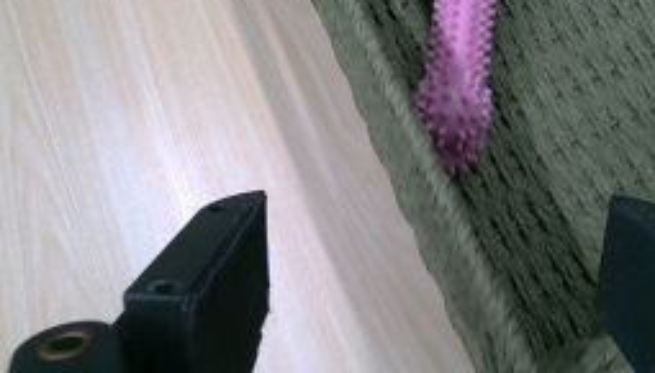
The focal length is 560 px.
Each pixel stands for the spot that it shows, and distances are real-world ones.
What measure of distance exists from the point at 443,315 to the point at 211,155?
139 millimetres

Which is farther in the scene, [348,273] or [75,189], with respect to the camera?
[75,189]

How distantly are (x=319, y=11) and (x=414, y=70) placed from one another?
56 mm

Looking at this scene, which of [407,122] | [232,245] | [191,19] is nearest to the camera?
[232,245]

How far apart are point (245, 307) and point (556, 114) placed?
20.9 cm

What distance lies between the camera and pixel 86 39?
328 millimetres

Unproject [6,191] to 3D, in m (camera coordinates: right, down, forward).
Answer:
(-0.168, 0.003, 0.310)

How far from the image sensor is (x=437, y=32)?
23.0 centimetres

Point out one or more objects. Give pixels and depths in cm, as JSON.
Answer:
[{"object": "toy", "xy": [461, 34], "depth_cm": 22.5}]

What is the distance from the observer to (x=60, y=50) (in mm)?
330

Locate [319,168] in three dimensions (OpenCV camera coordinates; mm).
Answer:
(-3, -9, 274)

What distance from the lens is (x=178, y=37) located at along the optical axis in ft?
1.032

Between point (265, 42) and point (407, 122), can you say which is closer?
point (407, 122)

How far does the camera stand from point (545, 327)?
227 millimetres

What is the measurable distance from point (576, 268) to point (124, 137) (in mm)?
233

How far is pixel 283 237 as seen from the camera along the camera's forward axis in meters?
0.268

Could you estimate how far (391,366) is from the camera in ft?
0.787

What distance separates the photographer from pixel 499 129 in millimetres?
256
